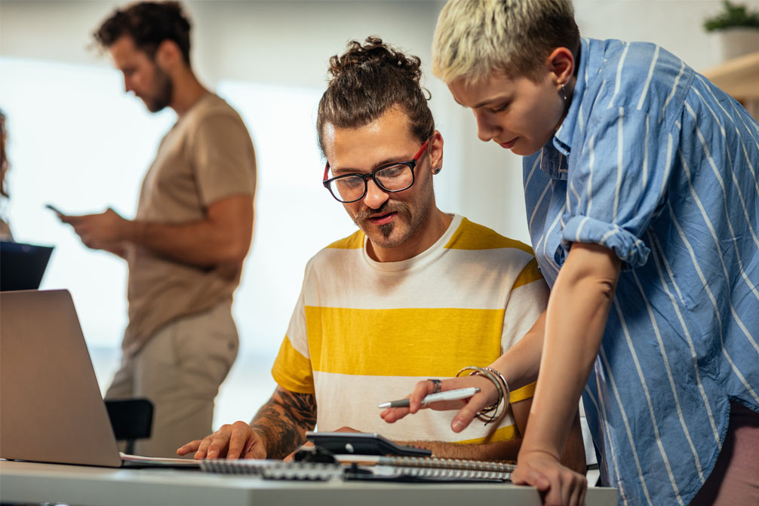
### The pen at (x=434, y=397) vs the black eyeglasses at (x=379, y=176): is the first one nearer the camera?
yes

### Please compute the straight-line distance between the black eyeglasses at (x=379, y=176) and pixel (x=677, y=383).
0.54 meters

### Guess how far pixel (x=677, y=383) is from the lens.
1.36 meters

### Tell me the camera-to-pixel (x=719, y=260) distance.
1.35 meters

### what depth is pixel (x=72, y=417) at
1.34 meters

